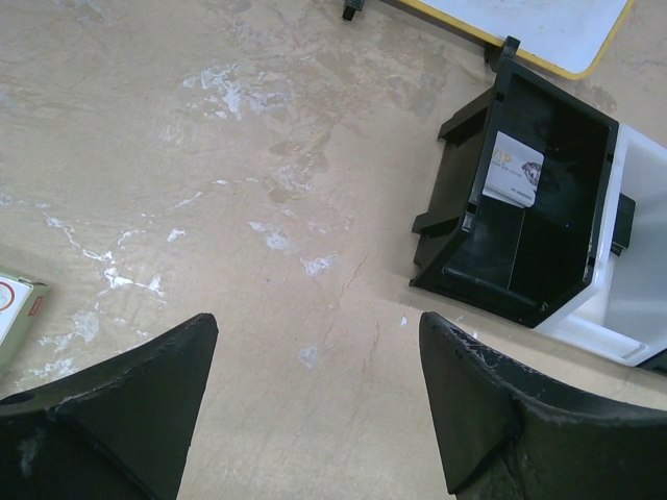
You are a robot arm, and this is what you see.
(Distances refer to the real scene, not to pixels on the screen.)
Pixel <462, 280> is how far from pixel <15, 371>? Reply in plain English.

I get 31 cm.

I'd like the distance from the camera to pixel <271, 444>. Reply in plain English.

30 cm or so.

Of the two, pixel <260, 17> and pixel <74, 165>, which is closest to the camera? Reply in plain English.

Pixel <74, 165> is the nearer one.

